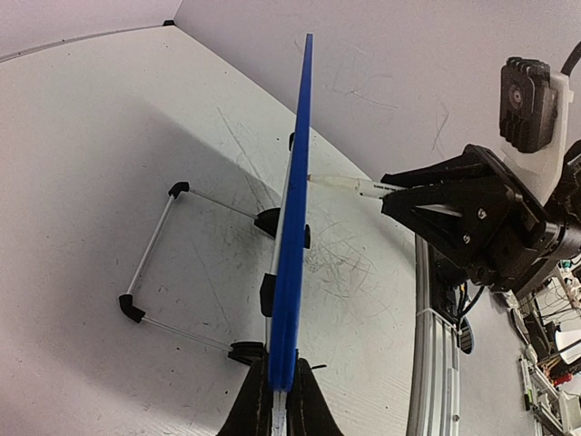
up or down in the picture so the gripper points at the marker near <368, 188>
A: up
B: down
A
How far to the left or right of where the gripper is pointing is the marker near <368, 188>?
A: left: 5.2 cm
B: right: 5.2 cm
B
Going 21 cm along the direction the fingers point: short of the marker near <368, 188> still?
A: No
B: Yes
A
